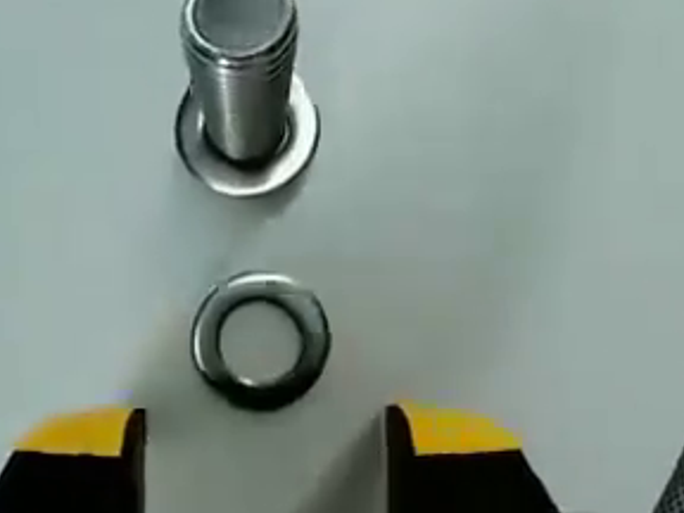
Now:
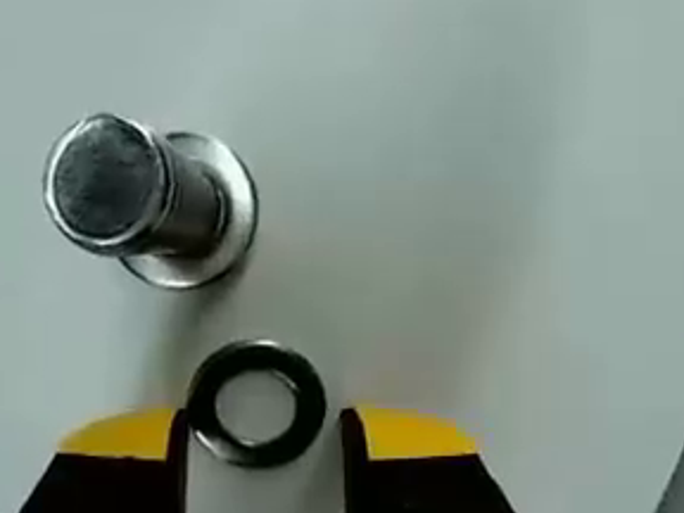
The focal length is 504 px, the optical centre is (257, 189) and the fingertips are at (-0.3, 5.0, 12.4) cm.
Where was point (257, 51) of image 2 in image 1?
[332, 24]
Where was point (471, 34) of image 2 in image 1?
[517, 51]
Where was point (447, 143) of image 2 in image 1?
[485, 138]
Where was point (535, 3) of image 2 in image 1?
[575, 38]
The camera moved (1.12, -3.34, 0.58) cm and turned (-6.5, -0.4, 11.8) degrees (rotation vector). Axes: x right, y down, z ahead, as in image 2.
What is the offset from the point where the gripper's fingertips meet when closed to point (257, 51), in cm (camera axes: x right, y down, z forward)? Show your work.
Match in image 1: (332, 24)
Lens distortion: small
Without the rotation = (332, 24) rotated by (6.5, 0.4, -11.8) degrees = (296, -55)
Disparity in y = -55 - 51 = -106 px
Pixels from centre = -55 - 189 = -244 px
Depth = (focal length × move down - pixels from centre × move ahead) / disparity = (504 × (-3.34) - (-244) × 0.58) / (-106) = (-1683.36 - (-141.52)) / (-106) = -1541.84 / (-106) = 14.5 cm
Right of the camera = (x - centre x) × depth / focal length = (257 - 257) × 14.5 / 504 = 0.0 cm
Down from the camera = (y - centre y) × depth / focal length = (51 - 189) × 14.5 / 504 = -4.0 cm
From the fingertips = (right, down, depth) - fingertips = (0.0, -4.0, 14.5) - (-0.3, 5.0, 12.4) = (0.3, -9.0, 2.1) cm
Between the fingers? no
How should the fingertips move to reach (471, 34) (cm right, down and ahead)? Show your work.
Match in image 1: (517, 51)
Lens distortion: too large to triangulate
Estimated depth ≈ 13.4 cm
Right of the camera ≈ 6.3 cm
Down from the camera ≈ -4.6 cm
From the fingertips = (right, down, depth) - fingertips = (6.3, -4.6, 13.4) - (-0.3, 5.0, 12.4) = (6.6, -9.6, 1.0) cm
Between the fingers? no
